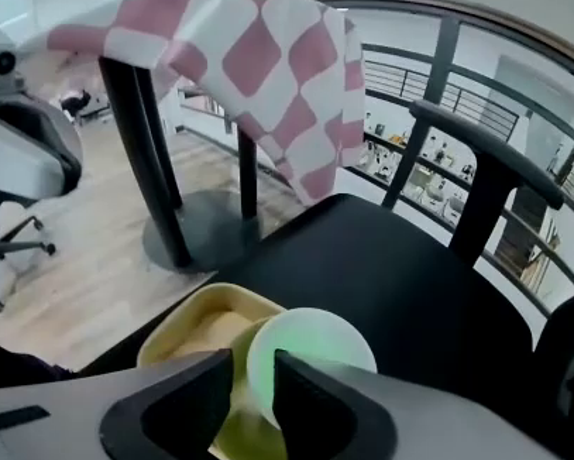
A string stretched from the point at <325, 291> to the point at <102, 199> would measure 145 cm.
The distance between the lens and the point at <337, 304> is 23 cm.
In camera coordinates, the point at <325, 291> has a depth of 24 cm.
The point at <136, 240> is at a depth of 83 cm.
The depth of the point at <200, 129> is 187 cm.
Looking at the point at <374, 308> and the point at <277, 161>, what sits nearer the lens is the point at <374, 308>.
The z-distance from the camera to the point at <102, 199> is 102 cm.
